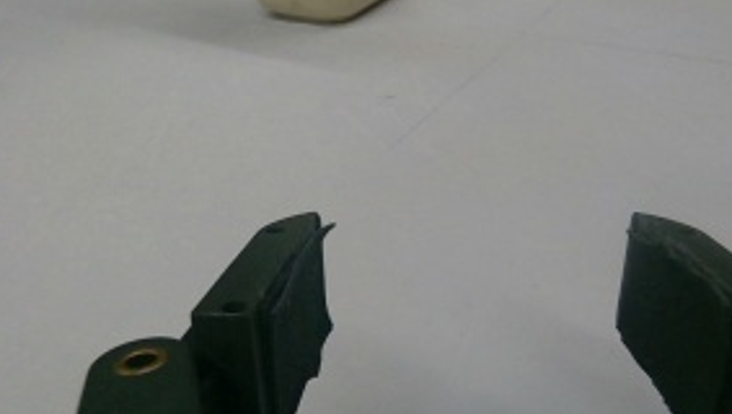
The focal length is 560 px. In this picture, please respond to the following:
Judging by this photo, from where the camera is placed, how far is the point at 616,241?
0.586 ft

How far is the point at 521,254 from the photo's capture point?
0.181 meters

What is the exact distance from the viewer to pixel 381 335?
16.4cm

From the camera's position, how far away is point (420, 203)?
0.689 feet

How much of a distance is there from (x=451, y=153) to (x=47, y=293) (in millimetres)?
155

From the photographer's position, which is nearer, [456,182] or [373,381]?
[373,381]

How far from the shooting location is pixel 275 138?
0.262 metres

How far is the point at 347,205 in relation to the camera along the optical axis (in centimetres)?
21.5

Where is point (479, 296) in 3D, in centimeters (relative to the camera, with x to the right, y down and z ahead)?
(3.5, 2.8, 17.0)

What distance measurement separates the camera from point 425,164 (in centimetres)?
23.0

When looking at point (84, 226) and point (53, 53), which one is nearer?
point (84, 226)

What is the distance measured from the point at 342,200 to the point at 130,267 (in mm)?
78

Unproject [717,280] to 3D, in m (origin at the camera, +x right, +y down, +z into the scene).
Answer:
(0.048, 0.010, 0.071)

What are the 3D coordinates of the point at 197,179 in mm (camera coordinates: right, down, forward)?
(-69, -11, 244)

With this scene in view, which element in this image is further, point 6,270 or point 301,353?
point 6,270

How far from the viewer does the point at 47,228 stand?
0.760 ft

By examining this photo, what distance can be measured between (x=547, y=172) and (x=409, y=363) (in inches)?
3.96

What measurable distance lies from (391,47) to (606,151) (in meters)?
0.150

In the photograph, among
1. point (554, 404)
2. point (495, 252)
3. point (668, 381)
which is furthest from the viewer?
point (495, 252)

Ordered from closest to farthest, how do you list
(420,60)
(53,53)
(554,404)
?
(554,404), (420,60), (53,53)

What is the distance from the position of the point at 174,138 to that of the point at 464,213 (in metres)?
0.148

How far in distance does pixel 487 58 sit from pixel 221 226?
0.168 m

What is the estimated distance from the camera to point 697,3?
31.9 cm
